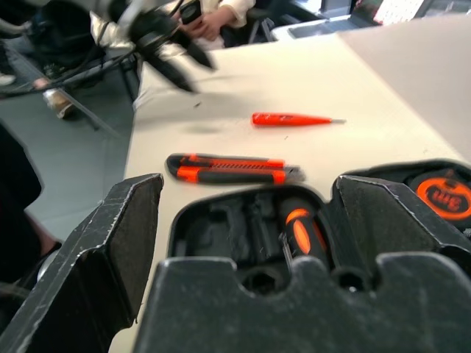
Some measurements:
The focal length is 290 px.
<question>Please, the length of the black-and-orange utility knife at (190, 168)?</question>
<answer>About 155 mm.</answer>
